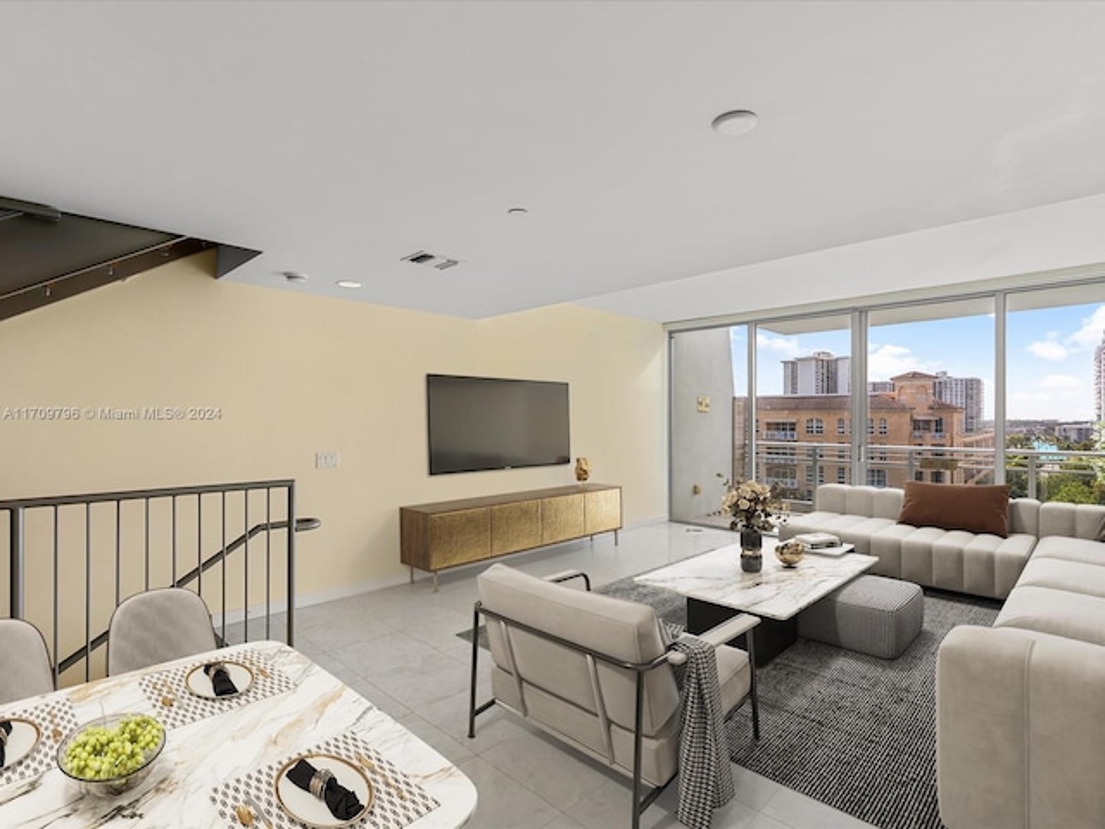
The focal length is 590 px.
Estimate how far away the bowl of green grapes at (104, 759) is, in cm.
117.1
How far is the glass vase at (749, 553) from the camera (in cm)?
374.4
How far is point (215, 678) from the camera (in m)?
1.673
